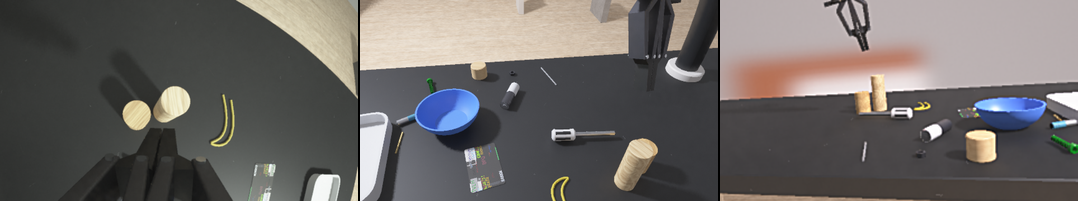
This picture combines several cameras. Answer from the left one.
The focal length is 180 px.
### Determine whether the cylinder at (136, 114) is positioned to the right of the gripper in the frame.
No

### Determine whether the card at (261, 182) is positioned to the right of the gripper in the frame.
Yes

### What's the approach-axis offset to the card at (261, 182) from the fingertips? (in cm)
Approximately 14.3 centimetres

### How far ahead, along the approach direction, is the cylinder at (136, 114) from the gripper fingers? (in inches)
Approximately 3.9 inches

